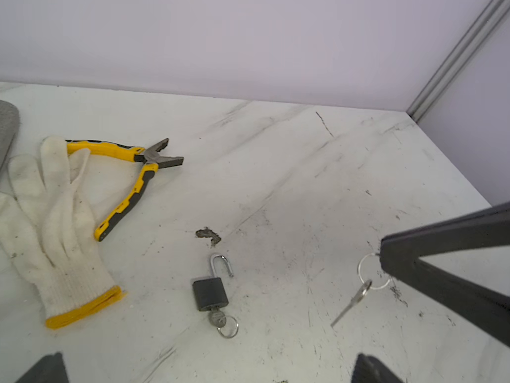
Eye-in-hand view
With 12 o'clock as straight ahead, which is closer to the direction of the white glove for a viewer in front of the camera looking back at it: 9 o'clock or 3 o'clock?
3 o'clock
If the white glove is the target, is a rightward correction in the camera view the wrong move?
yes
